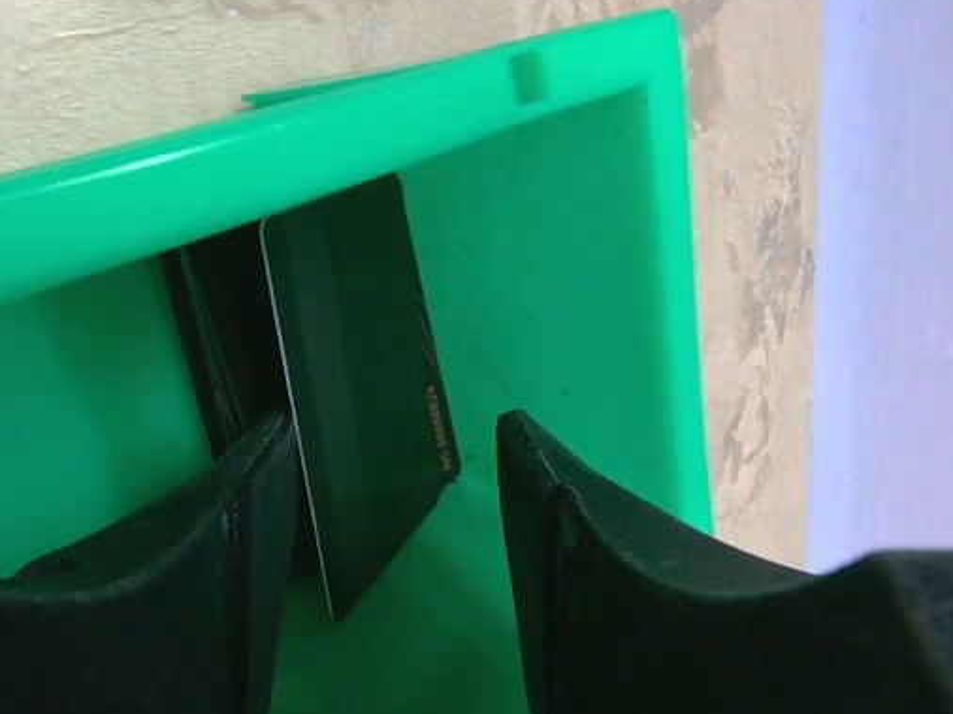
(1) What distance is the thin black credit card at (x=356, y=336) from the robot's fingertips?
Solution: 2.9 cm
